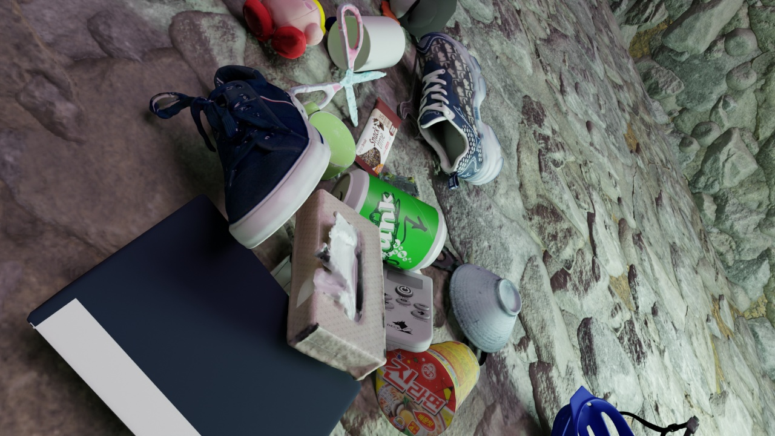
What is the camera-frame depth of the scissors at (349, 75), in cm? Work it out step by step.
Edges: (346, 3), (294, 96)
Actual size across the line of sight ≈ 14.2 cm
Size in pixels = √((346 - 294)² + (96 - 3)²) = 107 px
Focal length ≈ 560 px
Distance = focal length × actual size / size in pixels = 560 × 14.2 / 107 = 74.3 cm
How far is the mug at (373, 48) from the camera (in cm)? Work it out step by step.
Edges: (326, 43), (405, 43)
Actual size across the line of sight ≈ 12.1 cm
Size in pixels = 405 - 326 = 79 px
Distance = focal length × actual size / size in pixels = 560 × 12.1 / 79 = 85.8 cm
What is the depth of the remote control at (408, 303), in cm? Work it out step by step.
Edges: (408, 271), (408, 351)
Actual size across the line of sight ≈ 9.4 cm
Size in pixels = 351 - 271 = 80 px
Distance = focal length × actual size / size in pixels = 560 × 9.4 / 80 = 65.8 cm
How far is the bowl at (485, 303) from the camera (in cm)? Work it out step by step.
Edges: (485, 268), (485, 352)
Actual size across the line of sight ≈ 12.1 cm
Size in pixels = 352 - 268 = 84 px
Distance = focal length × actual size / size in pixels = 560 × 12.1 / 84 = 80.7 cm
